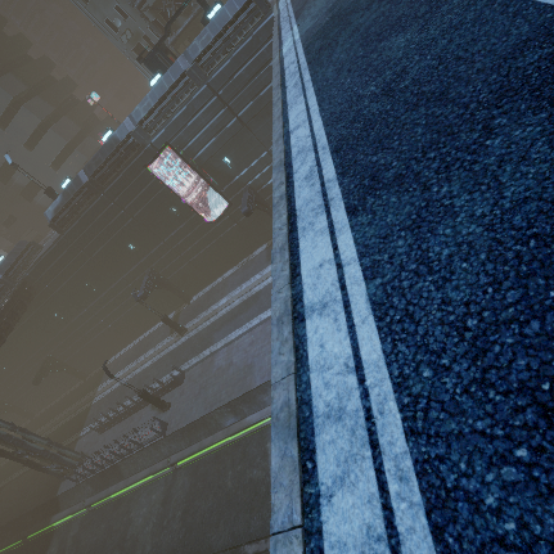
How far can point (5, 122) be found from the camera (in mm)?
43223

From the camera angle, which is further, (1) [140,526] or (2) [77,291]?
(2) [77,291]

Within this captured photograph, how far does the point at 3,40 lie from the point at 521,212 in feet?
190

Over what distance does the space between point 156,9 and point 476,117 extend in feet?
128

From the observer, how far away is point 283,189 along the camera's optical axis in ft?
21.0

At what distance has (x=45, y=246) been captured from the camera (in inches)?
1566

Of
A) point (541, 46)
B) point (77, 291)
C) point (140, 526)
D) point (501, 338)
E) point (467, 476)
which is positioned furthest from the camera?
point (77, 291)

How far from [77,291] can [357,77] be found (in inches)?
1489

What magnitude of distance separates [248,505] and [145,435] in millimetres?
11161

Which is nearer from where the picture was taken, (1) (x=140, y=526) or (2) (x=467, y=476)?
(2) (x=467, y=476)

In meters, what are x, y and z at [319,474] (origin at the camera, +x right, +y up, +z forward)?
(0.30, -1.39, 2.84)

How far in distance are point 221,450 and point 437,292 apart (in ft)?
79.2

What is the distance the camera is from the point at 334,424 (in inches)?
118

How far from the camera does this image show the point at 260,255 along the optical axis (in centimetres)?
3466

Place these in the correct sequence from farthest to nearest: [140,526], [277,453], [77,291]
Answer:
[77,291] → [140,526] → [277,453]

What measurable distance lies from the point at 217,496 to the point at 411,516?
23.1m

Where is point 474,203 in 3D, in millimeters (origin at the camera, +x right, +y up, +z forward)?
(1613, 592, 3414)

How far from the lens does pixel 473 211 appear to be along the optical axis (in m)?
3.37

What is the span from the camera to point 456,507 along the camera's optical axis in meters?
2.12

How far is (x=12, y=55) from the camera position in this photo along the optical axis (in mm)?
45674

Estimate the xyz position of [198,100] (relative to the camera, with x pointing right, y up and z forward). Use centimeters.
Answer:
(-531, 1182, 2809)

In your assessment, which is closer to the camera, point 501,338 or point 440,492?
point 440,492

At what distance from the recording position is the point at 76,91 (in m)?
70.4
